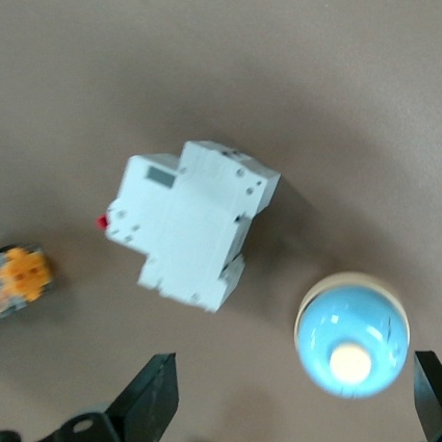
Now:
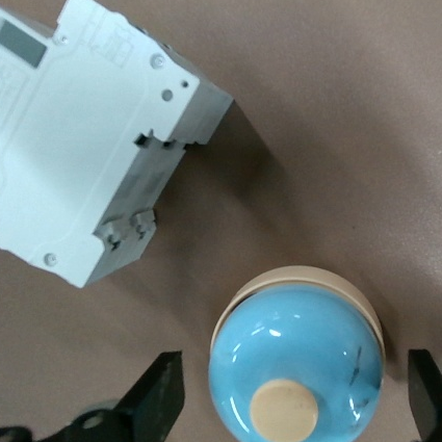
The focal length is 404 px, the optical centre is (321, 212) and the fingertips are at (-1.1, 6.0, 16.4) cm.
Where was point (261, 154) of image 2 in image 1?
[302, 203]
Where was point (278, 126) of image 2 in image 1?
[310, 184]
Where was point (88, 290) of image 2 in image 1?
[218, 311]
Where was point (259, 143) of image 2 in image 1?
[299, 196]
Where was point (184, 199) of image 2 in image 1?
[258, 242]
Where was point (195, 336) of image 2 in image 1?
[281, 330]
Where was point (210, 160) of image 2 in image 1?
[271, 214]
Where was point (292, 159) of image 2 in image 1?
[323, 203]
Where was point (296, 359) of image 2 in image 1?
[351, 332]
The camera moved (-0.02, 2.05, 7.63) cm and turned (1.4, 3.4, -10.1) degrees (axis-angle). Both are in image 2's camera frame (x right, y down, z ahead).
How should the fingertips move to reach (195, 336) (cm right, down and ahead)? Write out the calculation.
In image 1: (281, 330)
Lens distortion: small
With the camera's turn undone = (281, 330) rotated by (-1.4, -3.4, 10.1) degrees = (235, 331)
Shift in x = 235 − 195 = 40 px
Pixels from centre = 235 − 321 = -86 px
Depth = (focal length × move right − pixels from centre × move ahead) ÷ shift = (404 × (-0.02) − (-86) × 7.63) ÷ 40 = (-8.08 − (-656.18)) ÷ 40 = 648.1 ÷ 40 = 16.2 cm
Right of the camera = (x − centre x) × depth ÷ focal length = (195 − 321) × 16.2 ÷ 404 = -5.1 cm
Down from the camera = (y − centre y) × depth ÷ focal length = (336 − 212) × 16.2 ÷ 404 = 5.0 cm
Offset = (right, down, depth) − fingertips = (-5.1, 5.0, 16.2) − (-1.1, 6.0, 16.4) = (-4.0, -1.0, -0.2) cm
Between the fingers? maybe
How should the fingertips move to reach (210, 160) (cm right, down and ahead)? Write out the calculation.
In image 1: (271, 214)
Lens distortion: small
With the camera's turn undone = (271, 214) rotated by (-1.4, -3.4, 10.1) degrees = (246, 213)
Shift in y = 213 − 160 = 53 px
Pixels from centre = 213 − 212 = 1 px
Depth = (focal length × move down − pixels from centre × move ahead) ÷ shift = (404 × 2.05 − 1 × 7.63) ÷ 53 = (828.2 − 7.63) ÷ 53 = 820.57 ÷ 53 = 15.5 cm
Right of the camera = (x − centre x) × depth ÷ focal length = (210 − 321) × 15.5 ÷ 404 = -4.3 cm
Down from the camera = (y − centre y) × depth ÷ focal length = (160 − 212) × 15.5 ÷ 404 = -2.0 cm
Offset = (right, down, depth) − fingertips = (-4.3, -2.0, 15.5) − (-1.1, 6.0, 16.4) = (-3.2, -8.0, -0.9) cm
Between the fingers? no
